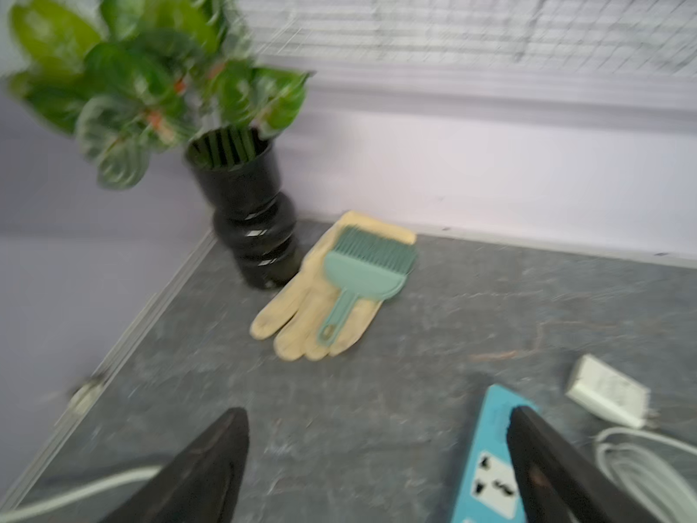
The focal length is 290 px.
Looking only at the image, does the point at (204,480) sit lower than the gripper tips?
Yep.

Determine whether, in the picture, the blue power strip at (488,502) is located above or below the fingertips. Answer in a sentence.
The blue power strip at (488,502) appears below the fingertips in the picture.

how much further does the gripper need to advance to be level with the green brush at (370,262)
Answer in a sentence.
Along the gripper's pointing direction, the green brush at (370,262) lies ahead of the fingertips by 311 mm.

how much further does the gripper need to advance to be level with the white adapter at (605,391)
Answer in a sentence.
Along the gripper's pointing direction, the white adapter at (605,391) lies ahead of the fingertips by 150 mm.

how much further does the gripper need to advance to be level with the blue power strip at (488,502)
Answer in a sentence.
Along the gripper's pointing direction, the blue power strip at (488,502) lies ahead of the fingertips by 64 mm.

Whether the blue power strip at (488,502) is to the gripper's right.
yep

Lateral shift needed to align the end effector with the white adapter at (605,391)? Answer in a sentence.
The side offset from the fingertips to the white adapter at (605,391) works out to 243 mm right.

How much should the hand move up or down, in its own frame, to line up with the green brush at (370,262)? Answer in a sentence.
The up/down move of the end effector in its own frame that lines it up with the green brush at (370,262) is 108 mm down.

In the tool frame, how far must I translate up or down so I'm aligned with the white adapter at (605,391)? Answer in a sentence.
For the arm to point straight at the white adapter at (605,391), its up/down shift in the gripper's frame is 164 mm down.

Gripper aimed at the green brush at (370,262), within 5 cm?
nope

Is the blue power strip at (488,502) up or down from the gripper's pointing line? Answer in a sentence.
For pointing at the blue power strip at (488,502), the required vertical shift in the gripper frame is down.

